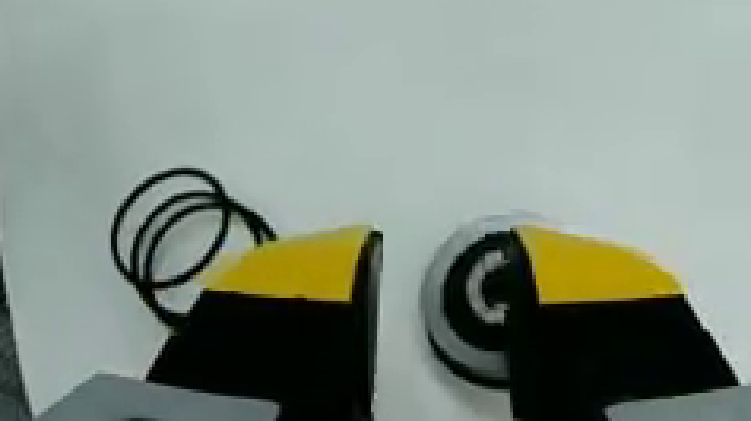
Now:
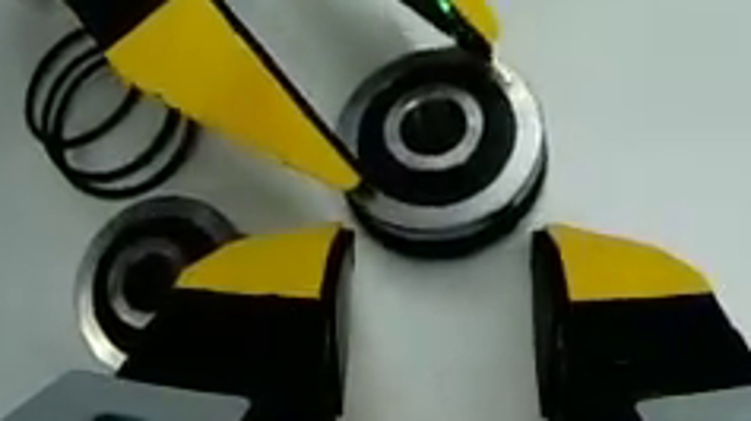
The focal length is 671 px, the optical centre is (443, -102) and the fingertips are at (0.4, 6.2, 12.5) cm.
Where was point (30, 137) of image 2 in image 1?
[119, 277]
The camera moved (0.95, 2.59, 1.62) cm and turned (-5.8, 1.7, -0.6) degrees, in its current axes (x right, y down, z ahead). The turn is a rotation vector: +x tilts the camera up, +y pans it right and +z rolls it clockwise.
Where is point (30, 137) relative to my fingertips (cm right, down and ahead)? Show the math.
Match in image 1: (119, 277)
Lens distortion: too large to triangulate
Estimated depth ~ 15.7 cm
Right of the camera ~ -11.8 cm
Down from the camera ~ 6.9 cm
Offset = (right, down, depth) - fingertips = (-11.8, 6.9, 15.7) - (0.4, 6.2, 12.5) = (-12.2, 0.7, 3.2) cm
Would closing now pinch that exact spot? no
